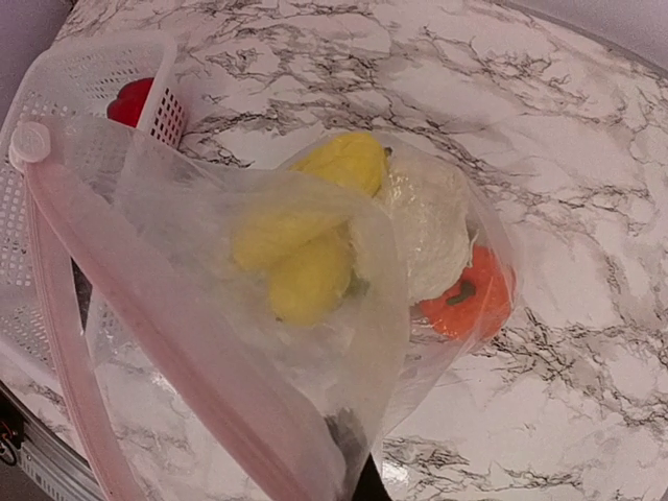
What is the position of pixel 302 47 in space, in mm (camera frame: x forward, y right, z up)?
(356, -26, 221)

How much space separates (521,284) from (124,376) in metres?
0.425

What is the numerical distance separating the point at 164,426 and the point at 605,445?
0.474 meters

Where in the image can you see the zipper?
(177, 334)

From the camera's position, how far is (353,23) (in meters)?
0.350

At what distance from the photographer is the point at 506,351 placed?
28.8 centimetres

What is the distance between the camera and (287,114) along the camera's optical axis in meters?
0.349

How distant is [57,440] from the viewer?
14.15 inches

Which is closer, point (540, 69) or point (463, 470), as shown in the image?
point (463, 470)

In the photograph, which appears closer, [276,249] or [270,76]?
[276,249]

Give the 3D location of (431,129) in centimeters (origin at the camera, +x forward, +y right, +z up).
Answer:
(32.2, 10.1, 11.2)

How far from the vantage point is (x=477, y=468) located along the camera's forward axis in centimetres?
27.8

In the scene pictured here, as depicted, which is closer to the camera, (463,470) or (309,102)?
(463,470)

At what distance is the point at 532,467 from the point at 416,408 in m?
0.143

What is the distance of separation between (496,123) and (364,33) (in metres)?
0.171

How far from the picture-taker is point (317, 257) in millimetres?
176

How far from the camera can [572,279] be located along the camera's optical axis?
0.931 ft

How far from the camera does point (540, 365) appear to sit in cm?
28.0
